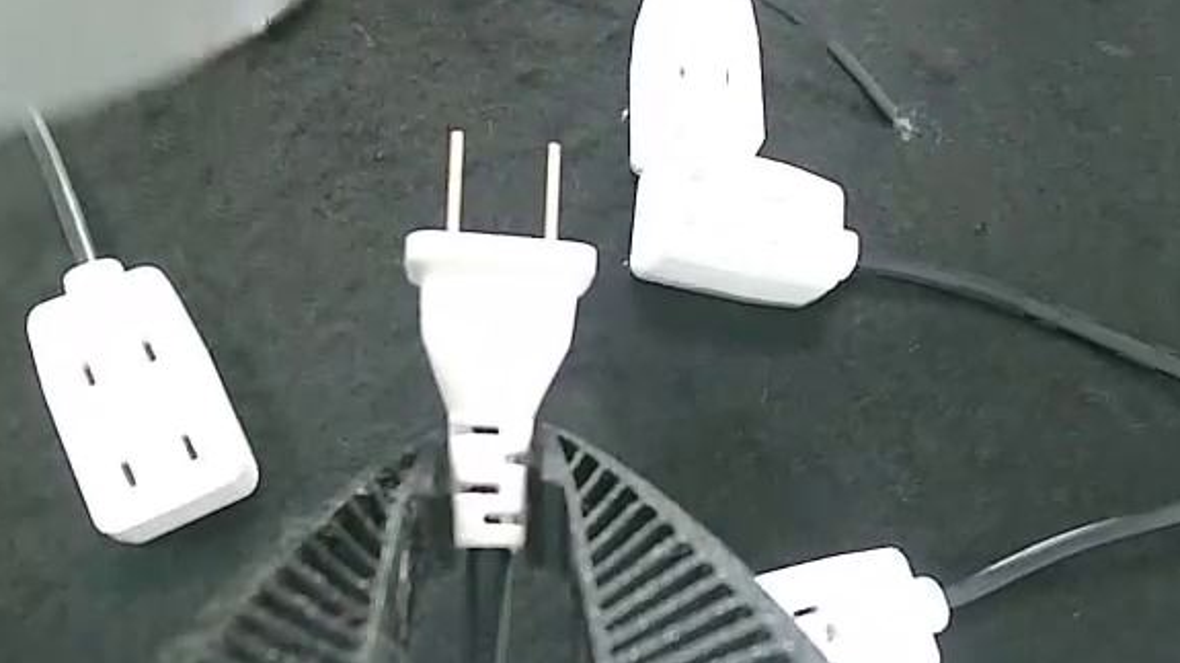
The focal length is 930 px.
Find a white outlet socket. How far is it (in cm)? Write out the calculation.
Position in the image: (138, 407)
Opposite edges: (79, 265), (187, 523)
Size in the image = √((187 − 79)² + (523 − 265)²) = 280 px
Real size ≈ 5.9 cm
Depth = focal length × real size ÷ size in the image = 930 × 5.9 ÷ 280 = 19.6 cm
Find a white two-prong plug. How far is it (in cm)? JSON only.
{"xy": [499, 290], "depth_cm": 12.9}
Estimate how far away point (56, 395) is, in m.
0.18
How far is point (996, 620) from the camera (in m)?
0.22
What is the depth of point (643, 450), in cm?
22.1
